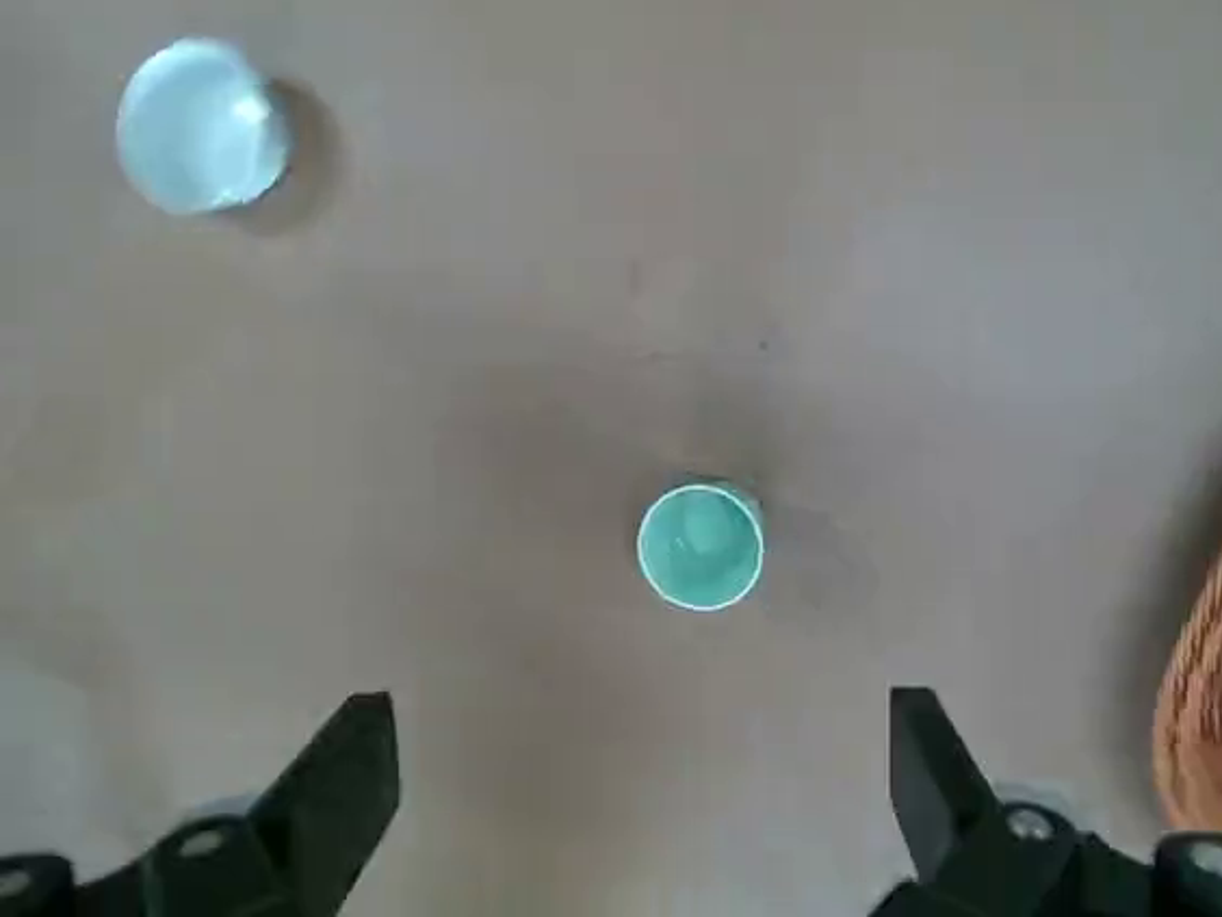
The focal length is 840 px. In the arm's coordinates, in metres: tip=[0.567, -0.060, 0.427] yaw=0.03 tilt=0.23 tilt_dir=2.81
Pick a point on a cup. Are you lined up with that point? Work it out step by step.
Cup: at (698, 547)
Going straight down, the gripper lands at: (818, 457)
Offset right in the picture ≈ -0.079 m
Offset up in the picture ≈ -0.062 m
Picture right, in the arm's axes = (cos(yaw), sin(yaw)) = (cos(0.03), sin(0.03)) = (1.000, 0.030)
Picture up, in the arm's axes = (-sin(yaw), cos(yaw)) = (-0.030, 1.000)
Move = offset right · picture right + offset up · picture up = -0.079 · (1.000, 0.030) + (-0.062) · (-0.030, 1.000) = (-0.077, -0.064) m
Goal = tip + move = (0.567, -0.060) + (-0.077, -0.064) = (0.490, -0.124) m
Length of the move = √((-0.077)² + (-0.064)²) = 0.100 m
Lined up (within 0.02 m)? 0.100 ≥ 0.02, so no
